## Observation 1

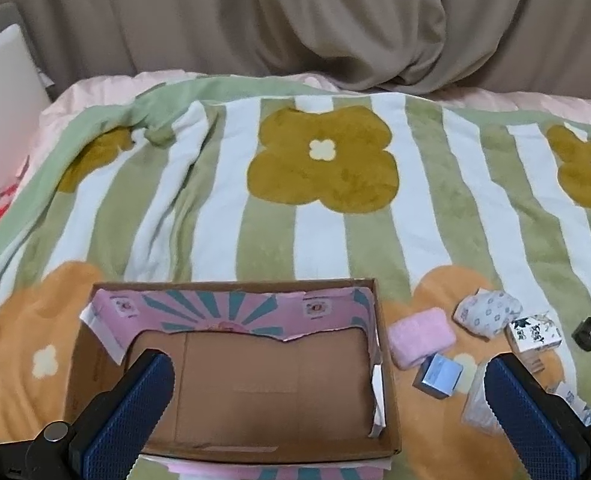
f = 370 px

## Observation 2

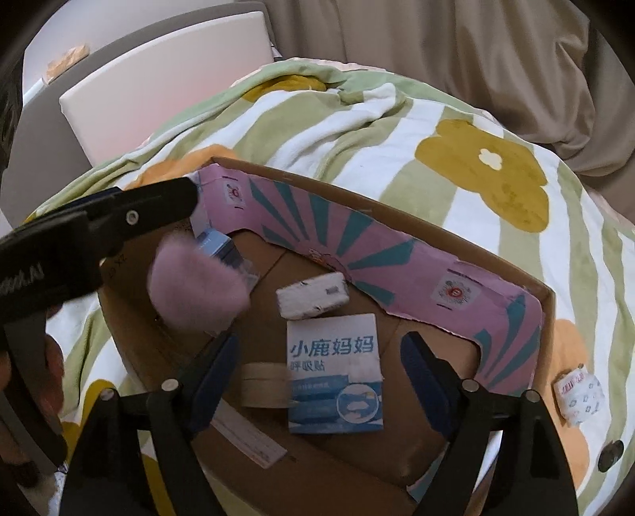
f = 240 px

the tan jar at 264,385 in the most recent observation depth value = 15.7 cm
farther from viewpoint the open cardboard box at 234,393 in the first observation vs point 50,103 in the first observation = point 50,103 in the first observation
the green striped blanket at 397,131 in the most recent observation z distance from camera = 36.6 cm
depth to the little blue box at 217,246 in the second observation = 19.5 cm
